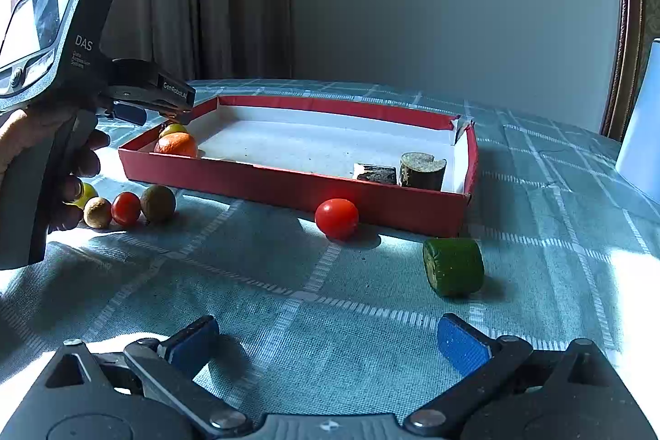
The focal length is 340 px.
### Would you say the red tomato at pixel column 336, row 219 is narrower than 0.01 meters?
no

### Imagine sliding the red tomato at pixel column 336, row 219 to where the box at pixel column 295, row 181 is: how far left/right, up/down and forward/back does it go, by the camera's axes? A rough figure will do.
0.03 meters to the left, 0.03 meters up, 0.02 meters forward

